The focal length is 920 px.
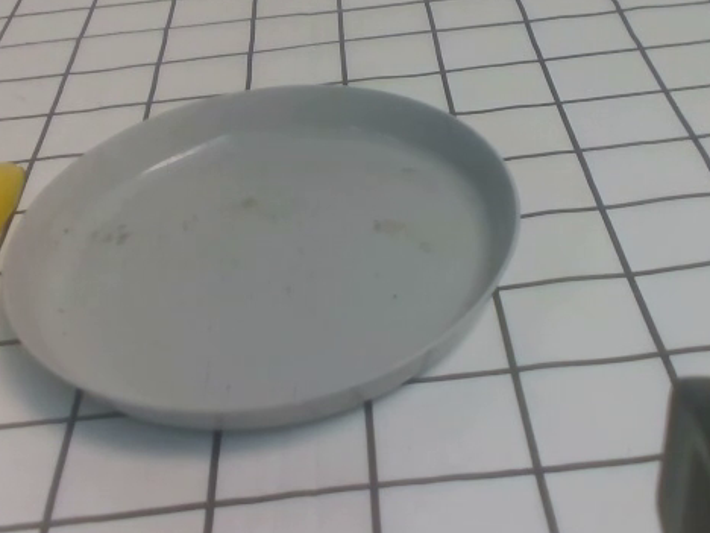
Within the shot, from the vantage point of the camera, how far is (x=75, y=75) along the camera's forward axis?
484 millimetres

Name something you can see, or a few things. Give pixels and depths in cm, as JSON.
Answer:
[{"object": "grey plate", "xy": [269, 251], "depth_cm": 35.9}]

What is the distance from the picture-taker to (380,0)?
51.3 centimetres

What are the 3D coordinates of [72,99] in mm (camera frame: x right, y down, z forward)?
(-140, -83, 466)

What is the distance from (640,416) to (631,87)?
19.4cm

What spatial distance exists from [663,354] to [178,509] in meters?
0.163

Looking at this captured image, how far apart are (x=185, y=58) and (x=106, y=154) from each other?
10.9 centimetres

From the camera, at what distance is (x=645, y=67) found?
1.427ft

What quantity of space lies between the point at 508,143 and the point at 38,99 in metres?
0.236

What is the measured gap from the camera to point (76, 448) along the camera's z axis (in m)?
0.300

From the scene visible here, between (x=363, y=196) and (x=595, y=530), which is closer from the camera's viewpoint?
(x=595, y=530)

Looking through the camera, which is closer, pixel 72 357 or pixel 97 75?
pixel 72 357

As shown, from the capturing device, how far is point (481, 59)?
1.496ft

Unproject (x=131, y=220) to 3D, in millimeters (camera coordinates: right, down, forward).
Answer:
(-92, -19, 382)

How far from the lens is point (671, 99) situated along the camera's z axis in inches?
16.24

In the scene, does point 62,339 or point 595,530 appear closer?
point 595,530

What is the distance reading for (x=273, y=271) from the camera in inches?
13.80

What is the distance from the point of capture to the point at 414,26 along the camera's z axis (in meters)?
0.487
